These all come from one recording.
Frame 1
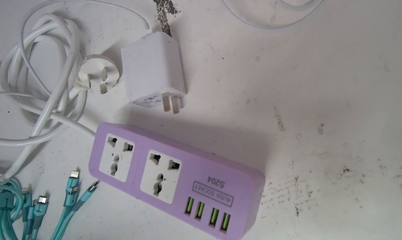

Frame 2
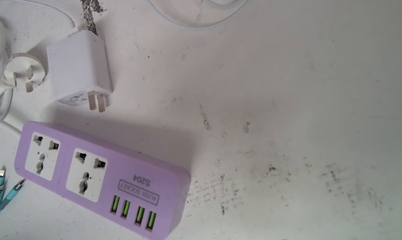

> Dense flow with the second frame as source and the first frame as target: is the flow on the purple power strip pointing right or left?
right
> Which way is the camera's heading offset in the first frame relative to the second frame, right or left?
left
